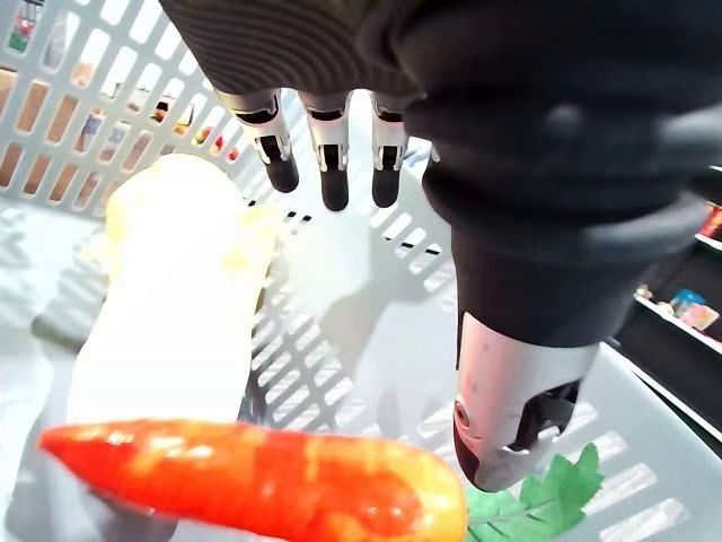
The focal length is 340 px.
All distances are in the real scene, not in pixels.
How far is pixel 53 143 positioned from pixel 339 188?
0.208 metres

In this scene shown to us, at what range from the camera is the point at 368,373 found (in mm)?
215

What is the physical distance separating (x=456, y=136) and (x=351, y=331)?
17.5cm

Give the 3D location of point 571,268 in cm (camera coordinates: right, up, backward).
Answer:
(4.5, 0.3, -7.7)

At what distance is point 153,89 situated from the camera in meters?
0.236

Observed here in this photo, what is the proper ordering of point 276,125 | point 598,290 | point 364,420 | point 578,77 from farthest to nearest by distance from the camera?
point 364,420 > point 276,125 > point 598,290 > point 578,77

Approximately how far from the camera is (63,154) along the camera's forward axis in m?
0.239

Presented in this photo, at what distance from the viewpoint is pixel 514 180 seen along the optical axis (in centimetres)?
6.7

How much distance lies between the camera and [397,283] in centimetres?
21.7

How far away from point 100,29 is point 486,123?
0.262 metres

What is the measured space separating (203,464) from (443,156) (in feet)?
0.403

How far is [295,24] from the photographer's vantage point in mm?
83

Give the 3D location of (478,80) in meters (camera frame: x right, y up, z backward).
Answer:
(0.020, 0.036, -0.062)

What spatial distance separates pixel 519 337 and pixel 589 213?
0.132 feet

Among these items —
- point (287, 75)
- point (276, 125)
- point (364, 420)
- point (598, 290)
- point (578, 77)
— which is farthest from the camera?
point (364, 420)

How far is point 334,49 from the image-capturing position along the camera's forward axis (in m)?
0.089

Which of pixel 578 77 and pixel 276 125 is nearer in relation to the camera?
pixel 578 77

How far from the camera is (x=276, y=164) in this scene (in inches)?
7.22

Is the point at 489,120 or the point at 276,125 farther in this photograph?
the point at 276,125

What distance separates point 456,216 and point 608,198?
2.9 centimetres

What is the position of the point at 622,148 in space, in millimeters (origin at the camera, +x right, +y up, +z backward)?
(43, 22, -58)

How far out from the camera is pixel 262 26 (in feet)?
0.286

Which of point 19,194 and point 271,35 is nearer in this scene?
point 271,35
